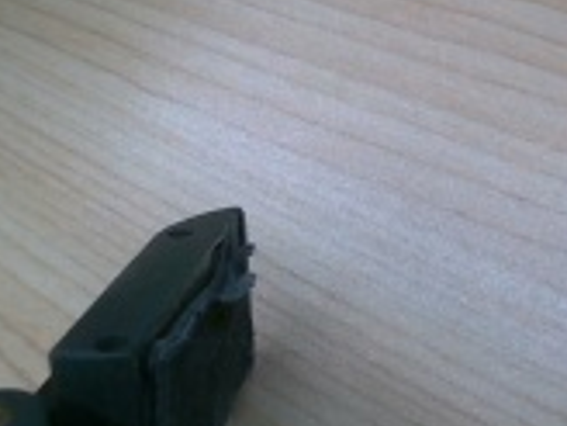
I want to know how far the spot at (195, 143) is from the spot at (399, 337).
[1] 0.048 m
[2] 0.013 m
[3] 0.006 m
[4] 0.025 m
[1]
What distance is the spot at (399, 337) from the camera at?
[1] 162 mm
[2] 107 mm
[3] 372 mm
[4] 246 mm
[2]
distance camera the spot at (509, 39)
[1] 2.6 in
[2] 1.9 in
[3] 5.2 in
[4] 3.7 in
[3]
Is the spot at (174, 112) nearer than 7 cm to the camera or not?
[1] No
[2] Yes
[1]
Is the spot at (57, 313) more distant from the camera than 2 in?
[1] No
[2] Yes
[2]
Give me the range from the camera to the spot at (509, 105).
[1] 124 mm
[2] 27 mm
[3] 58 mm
[1]
